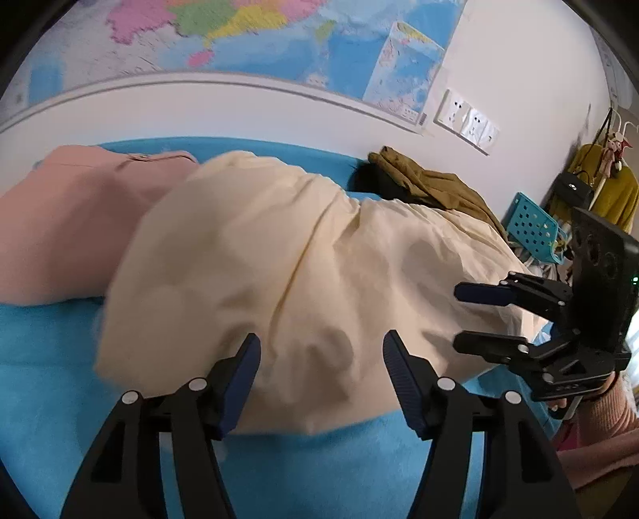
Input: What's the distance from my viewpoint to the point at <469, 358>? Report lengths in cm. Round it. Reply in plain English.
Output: The camera sees the point at <469, 358> at a depth of 17 cm.
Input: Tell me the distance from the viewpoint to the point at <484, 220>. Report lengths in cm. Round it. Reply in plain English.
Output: Measured from the camera, the point at <484, 220> is 40 cm away.
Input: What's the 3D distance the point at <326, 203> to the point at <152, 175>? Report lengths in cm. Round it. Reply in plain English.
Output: The 3D distance between the point at <326, 203> and the point at <152, 175> comes to 19 cm.
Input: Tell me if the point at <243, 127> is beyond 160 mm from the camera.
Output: Yes
